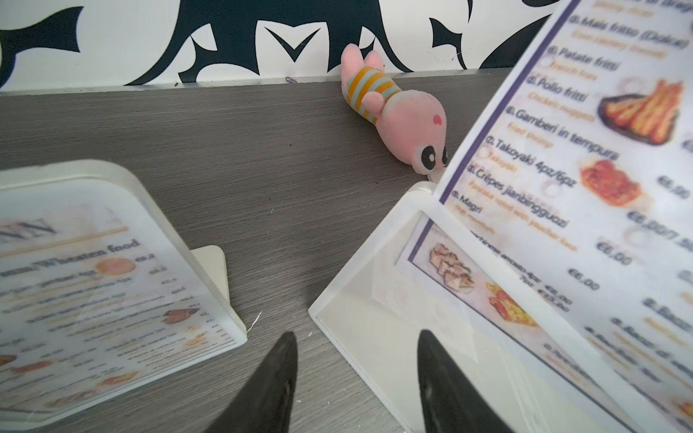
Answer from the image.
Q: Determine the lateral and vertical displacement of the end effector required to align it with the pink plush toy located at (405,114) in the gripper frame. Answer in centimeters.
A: right by 7.1 centimeters and up by 4.6 centimeters
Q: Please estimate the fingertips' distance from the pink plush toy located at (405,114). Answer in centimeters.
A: around 29.4 centimeters
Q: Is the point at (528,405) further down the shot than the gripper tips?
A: yes
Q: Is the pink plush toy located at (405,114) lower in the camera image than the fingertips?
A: no
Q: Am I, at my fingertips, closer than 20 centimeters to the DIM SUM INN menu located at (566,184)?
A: yes
